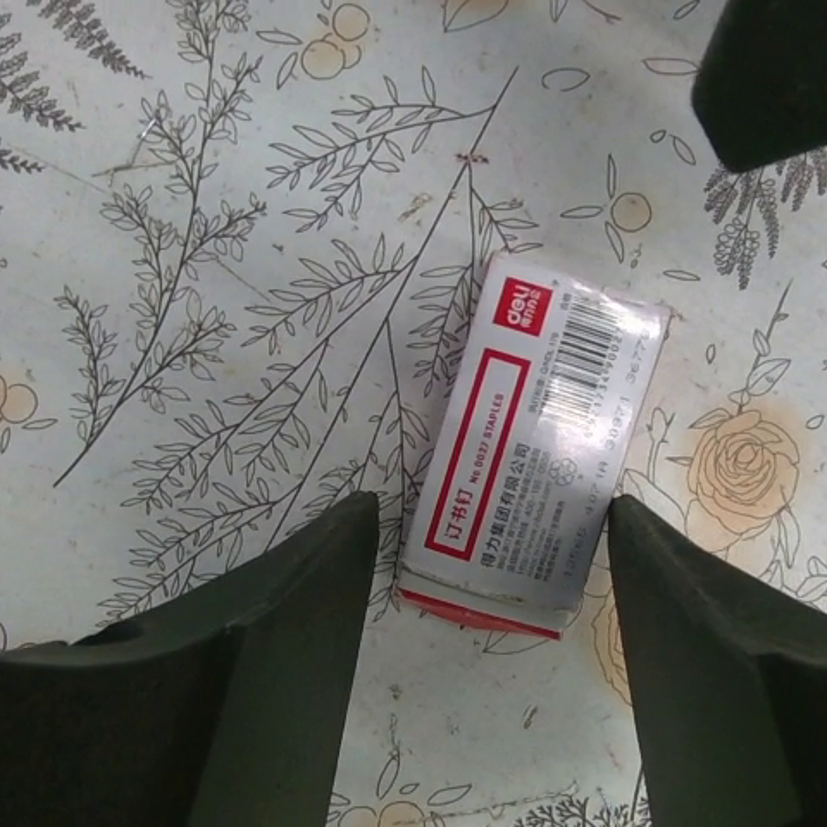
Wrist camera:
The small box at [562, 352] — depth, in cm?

13.5 centimetres

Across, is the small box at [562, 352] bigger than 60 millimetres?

no

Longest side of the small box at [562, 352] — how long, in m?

0.075 metres

